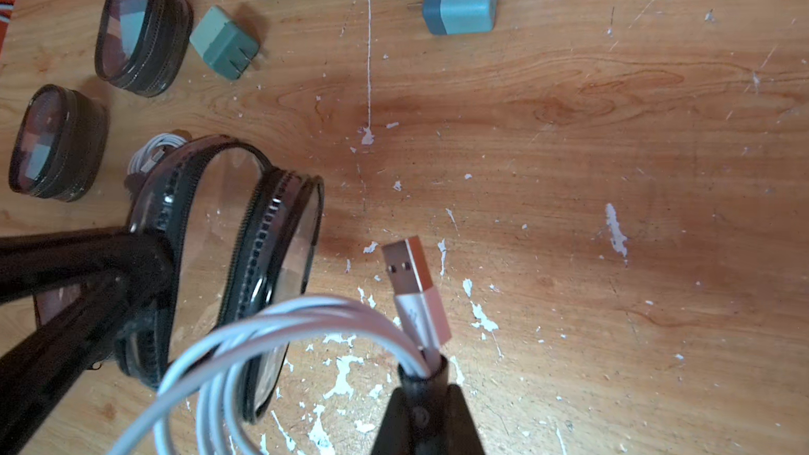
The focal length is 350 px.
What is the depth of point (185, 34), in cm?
34.1
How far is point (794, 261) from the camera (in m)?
0.17
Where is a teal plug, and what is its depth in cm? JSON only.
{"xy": [227, 50], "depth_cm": 29.3}
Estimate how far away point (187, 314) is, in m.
0.13
